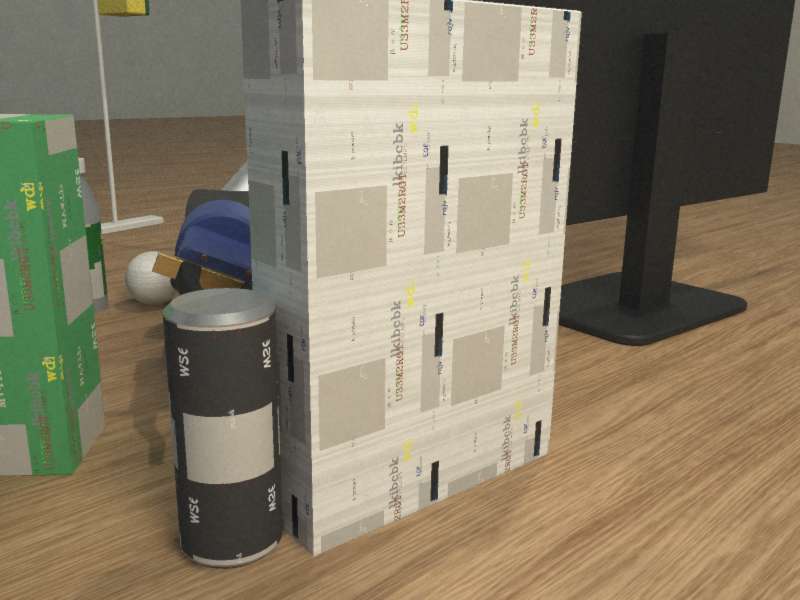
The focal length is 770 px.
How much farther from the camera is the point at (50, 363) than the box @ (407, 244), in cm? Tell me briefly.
That's about 6.4 cm.
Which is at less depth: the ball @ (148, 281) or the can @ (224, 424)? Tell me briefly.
The can is nearer the lens.
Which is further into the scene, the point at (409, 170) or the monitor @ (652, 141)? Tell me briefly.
The monitor @ (652, 141) is further away.
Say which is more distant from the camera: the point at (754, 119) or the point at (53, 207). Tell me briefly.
The point at (754, 119) is deeper.
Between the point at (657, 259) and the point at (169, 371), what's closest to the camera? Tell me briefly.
That would be the point at (169, 371).
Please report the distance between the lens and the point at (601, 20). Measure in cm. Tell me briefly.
Roughly 69.6 cm from the viewpoint.
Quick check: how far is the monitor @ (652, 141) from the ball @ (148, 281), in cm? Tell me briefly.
It comes to 52.3 cm.
